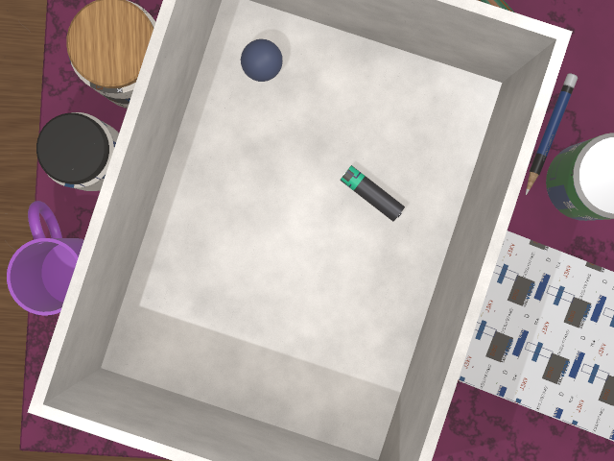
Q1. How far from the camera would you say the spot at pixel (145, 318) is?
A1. about 99.1 centimetres

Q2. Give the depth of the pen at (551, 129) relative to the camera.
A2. about 98.4 centimetres

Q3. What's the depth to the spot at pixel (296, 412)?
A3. about 99.0 centimetres

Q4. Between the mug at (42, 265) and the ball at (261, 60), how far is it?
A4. about 28.9 centimetres

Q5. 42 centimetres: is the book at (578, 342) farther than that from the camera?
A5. yes

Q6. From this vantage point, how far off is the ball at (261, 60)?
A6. about 95.3 centimetres

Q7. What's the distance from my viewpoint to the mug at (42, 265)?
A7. about 99.0 centimetres

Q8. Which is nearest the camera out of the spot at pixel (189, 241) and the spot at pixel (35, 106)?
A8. the spot at pixel (189, 241)

